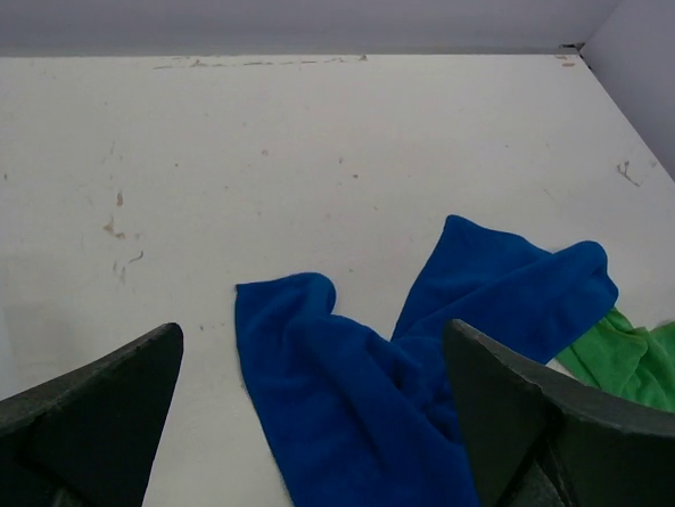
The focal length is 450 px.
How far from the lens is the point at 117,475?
0.102 m

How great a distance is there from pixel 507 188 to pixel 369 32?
30.1 centimetres

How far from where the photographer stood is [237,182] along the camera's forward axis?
0.476 m

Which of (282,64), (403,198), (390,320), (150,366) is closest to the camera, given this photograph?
(150,366)

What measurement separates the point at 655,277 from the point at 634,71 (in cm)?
41.6

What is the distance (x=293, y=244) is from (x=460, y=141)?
11.54 inches

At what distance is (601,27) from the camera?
2.662 feet

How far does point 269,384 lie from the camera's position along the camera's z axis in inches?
15.01

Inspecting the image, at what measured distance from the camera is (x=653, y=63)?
0.744m

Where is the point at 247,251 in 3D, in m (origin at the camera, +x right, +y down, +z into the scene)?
(-0.089, -0.002, 0.441)

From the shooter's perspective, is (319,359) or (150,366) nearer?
(150,366)

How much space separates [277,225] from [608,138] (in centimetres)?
57.1

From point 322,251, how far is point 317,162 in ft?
0.386

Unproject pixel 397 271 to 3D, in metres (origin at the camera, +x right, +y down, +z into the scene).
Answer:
(0.065, 0.019, 0.476)

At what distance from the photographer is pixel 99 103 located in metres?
0.478

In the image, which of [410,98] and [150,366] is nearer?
[150,366]

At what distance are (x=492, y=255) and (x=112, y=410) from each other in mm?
479

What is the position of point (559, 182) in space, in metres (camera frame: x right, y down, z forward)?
(0.310, -0.099, 0.617)

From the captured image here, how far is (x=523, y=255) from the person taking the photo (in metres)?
0.528

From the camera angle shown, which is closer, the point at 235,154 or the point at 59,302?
the point at 59,302

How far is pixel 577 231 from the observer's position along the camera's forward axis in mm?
579

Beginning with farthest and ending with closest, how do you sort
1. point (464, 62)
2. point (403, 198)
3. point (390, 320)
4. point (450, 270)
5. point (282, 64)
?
1. point (464, 62)
2. point (282, 64)
3. point (403, 198)
4. point (450, 270)
5. point (390, 320)

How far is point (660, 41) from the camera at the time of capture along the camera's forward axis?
0.730 metres
